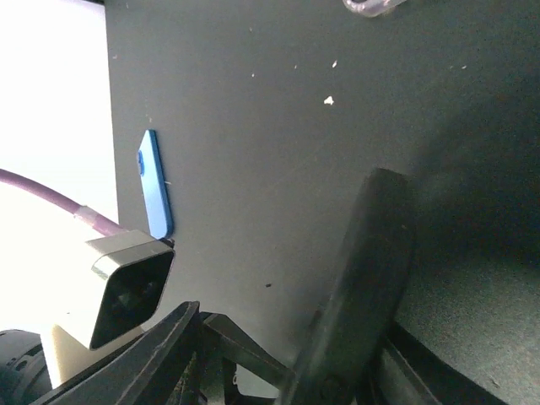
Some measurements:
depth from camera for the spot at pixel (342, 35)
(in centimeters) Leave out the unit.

16.2

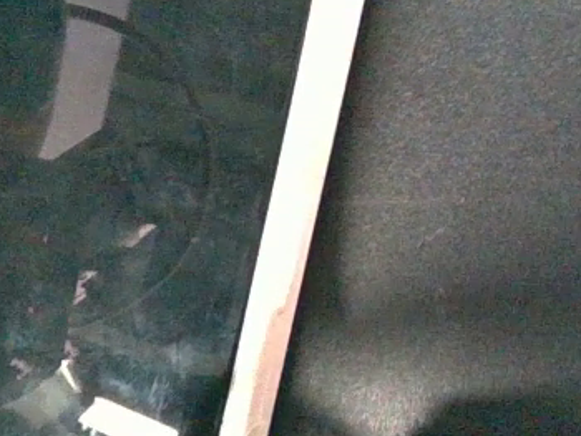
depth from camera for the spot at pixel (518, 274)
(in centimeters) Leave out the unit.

9.1

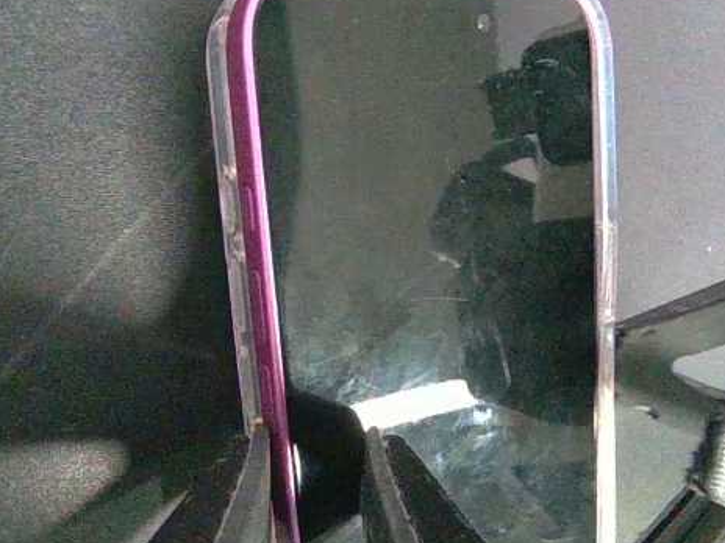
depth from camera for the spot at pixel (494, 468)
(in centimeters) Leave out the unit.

11.5

